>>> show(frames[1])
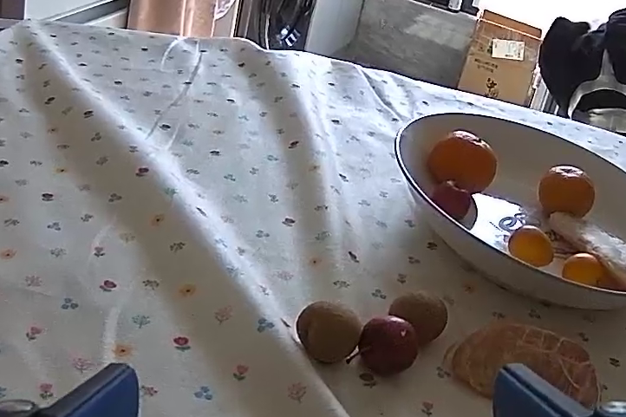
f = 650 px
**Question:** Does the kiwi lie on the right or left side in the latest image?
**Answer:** Right

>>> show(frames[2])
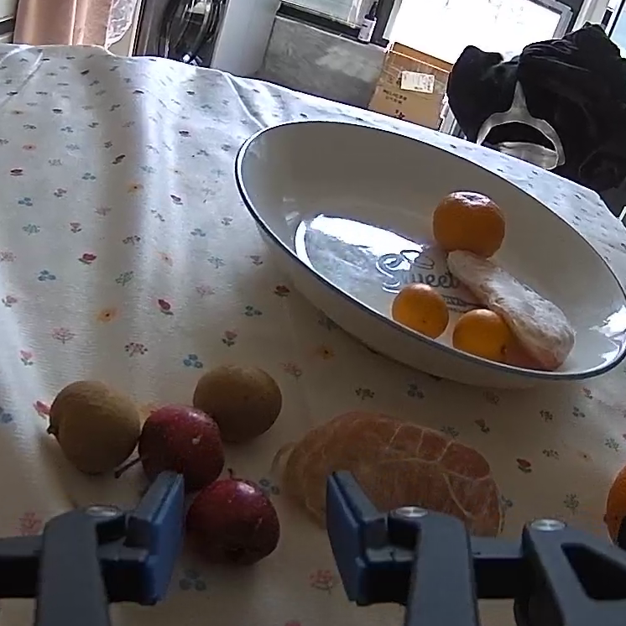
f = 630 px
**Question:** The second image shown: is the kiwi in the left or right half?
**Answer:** Left

